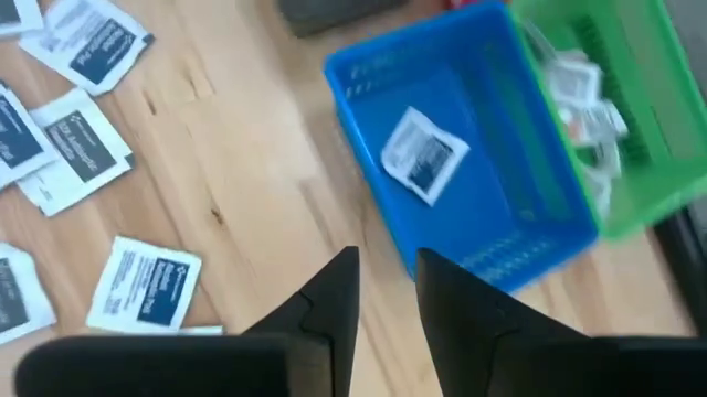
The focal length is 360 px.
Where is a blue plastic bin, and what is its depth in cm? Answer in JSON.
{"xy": [506, 224], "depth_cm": 25.4}
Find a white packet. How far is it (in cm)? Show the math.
Position in the image: (96, 159)
Edges: (37, 109), (90, 193)
Span in pixels = sqrt((90 - 37)^2 + (193 - 109)^2) = 99 px
Actual span: about 5.3 cm
Distance from the camera = focal length * actual span / span in pixels = 360 * 5.3 / 99 = 19.3 cm
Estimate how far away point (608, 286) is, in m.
0.277
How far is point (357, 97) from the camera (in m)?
0.231
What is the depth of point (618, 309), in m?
0.278
